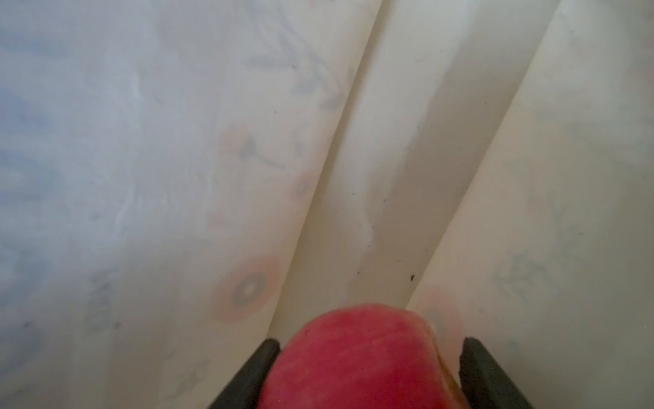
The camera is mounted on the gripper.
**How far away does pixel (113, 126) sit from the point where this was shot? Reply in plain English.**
Seen from the camera, pixel (113, 126) lies at a depth of 7.3 cm.

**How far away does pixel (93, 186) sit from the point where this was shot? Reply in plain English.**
Seen from the camera, pixel (93, 186) lies at a depth of 7.7 cm.

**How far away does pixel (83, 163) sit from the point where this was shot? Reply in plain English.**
Seen from the camera, pixel (83, 163) lies at a depth of 7.4 cm.

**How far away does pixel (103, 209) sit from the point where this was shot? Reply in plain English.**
Seen from the camera, pixel (103, 209) lies at a depth of 8.1 cm.

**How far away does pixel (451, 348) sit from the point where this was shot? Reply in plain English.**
Seen from the camera, pixel (451, 348) lies at a depth of 12.5 cm.

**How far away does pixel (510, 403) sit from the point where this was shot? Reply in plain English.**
Seen from the camera, pixel (510, 403) lies at a depth of 6.5 cm.

